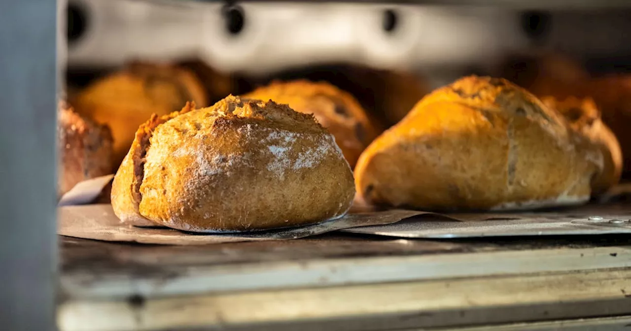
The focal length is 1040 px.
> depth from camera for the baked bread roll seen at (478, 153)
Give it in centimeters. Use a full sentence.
From where the picture was taken, the baked bread roll seen at (478, 153) is about 47.1 centimeters away.
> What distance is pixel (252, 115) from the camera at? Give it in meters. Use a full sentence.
The z-distance from the camera to pixel (252, 115) is 0.415 meters.
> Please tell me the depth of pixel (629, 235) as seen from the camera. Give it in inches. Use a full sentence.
Looking through the camera, pixel (629, 235) is about 15.5 inches away.
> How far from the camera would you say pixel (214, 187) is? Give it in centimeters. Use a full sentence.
From the lens, pixel (214, 187) is about 39.9 centimeters away.
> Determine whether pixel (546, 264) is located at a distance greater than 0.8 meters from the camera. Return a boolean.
false
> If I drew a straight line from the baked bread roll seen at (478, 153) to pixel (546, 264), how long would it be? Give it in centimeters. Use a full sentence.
distance from the baked bread roll seen at (478, 153) to pixel (546, 264) is roughly 11.4 centimeters
